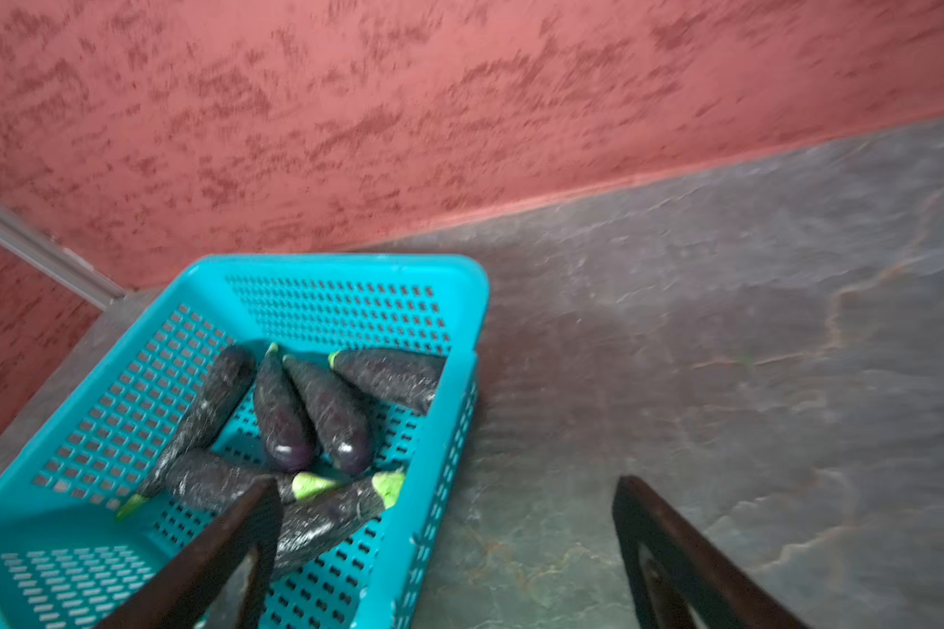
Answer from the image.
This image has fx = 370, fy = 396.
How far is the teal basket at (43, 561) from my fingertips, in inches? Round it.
About 14 inches from the teal basket at (43, 561).
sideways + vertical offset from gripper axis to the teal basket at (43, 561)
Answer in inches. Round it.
Move the gripper 11 inches left and 7 inches down.
